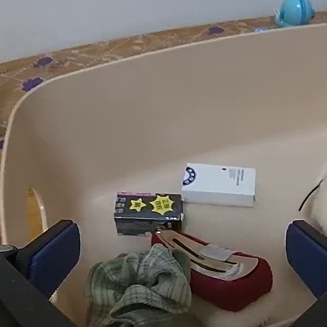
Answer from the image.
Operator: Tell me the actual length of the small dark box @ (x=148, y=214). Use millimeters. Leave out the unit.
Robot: 52
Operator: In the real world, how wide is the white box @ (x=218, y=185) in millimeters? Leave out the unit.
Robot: 34
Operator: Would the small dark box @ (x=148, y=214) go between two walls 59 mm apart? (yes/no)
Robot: Yes.
